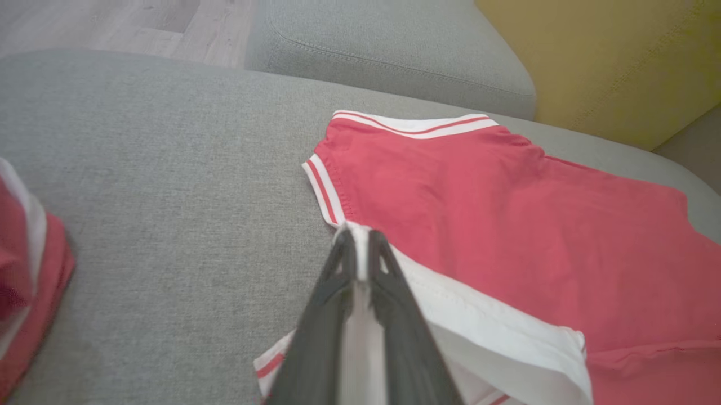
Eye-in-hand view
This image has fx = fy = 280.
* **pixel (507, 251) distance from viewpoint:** 19.8 centimeters
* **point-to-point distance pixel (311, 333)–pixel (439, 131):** 22.7 centimeters
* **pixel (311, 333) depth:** 6.3 centimeters
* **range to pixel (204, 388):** 11.8 centimeters
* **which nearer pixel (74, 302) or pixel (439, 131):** pixel (74, 302)
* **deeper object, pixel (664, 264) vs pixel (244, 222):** pixel (664, 264)
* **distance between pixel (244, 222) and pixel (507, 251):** 18.1 centimeters
